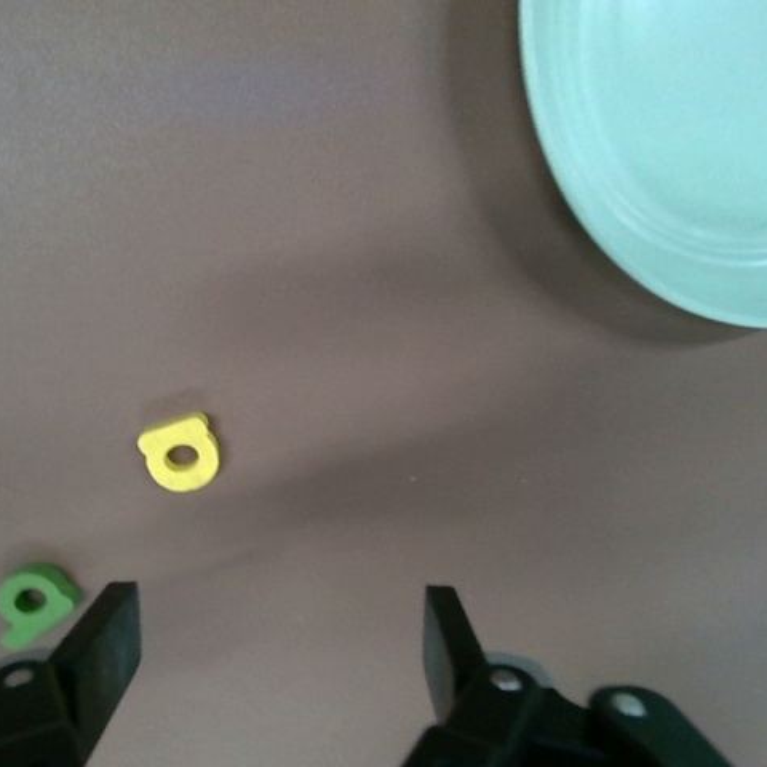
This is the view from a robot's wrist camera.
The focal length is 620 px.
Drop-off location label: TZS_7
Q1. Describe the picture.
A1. An open black gripper is over a grayish-brown surface with a yellow letter-like piece, a green letter-like piece and part of a light turquoise plate.

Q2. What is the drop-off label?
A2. The drop-off label is TZS_7.

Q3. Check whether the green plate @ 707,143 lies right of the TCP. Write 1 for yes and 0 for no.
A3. 1

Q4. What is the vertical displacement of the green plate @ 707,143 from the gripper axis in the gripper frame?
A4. The green plate @ 707,143 is 5.3 in up.

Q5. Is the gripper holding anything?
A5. No, its jaws look empty.

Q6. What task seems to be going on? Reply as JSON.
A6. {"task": "picking up small foam-like letter pieces, possibly to put on a plate"}

